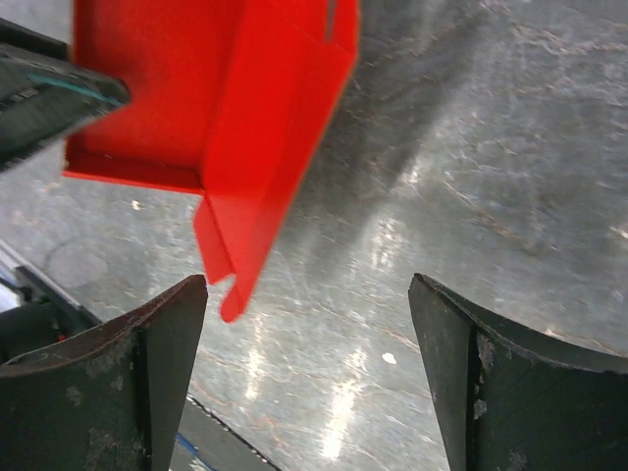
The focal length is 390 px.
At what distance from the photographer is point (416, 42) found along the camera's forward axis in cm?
16.7

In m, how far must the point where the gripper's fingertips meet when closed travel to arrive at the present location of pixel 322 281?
0.082

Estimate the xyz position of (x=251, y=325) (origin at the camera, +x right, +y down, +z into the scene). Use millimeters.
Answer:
(-44, 64, 277)

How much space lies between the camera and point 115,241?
356 millimetres

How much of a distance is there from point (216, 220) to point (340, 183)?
0.252 feet

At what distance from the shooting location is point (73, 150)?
0.710 ft

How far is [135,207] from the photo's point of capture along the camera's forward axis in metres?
0.322

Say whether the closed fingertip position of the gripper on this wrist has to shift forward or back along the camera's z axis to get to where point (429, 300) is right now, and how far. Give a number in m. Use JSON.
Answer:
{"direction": "back", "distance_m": 0.023}

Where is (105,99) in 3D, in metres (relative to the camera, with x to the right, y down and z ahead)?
(-0.104, -0.068, 0.190)

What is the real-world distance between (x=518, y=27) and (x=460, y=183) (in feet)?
0.207

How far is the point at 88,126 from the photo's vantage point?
213mm

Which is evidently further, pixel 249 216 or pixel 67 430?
pixel 249 216

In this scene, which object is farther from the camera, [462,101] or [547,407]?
[462,101]

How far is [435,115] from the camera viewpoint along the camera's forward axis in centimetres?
17.0

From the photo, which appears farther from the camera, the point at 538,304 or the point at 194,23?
the point at 194,23

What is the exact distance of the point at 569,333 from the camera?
16.2 cm

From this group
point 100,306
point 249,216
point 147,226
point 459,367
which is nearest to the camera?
point 459,367

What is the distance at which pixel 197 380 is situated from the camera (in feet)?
1.105

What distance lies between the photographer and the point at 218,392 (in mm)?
323

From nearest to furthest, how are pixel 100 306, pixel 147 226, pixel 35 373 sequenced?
pixel 35 373
pixel 147 226
pixel 100 306

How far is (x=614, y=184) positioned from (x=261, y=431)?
282 millimetres

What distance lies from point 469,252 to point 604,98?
0.077m

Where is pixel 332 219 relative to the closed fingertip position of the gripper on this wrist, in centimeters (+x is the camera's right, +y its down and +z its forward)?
(1.3, -2.8, 6.6)

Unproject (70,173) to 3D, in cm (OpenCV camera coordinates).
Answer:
(-13.4, -3.5, 21.0)

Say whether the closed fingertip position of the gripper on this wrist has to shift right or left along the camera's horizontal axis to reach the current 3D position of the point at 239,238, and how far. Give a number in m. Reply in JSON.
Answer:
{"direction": "left", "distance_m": 0.034}

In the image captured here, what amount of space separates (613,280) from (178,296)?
163 mm

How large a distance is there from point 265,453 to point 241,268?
0.647 feet
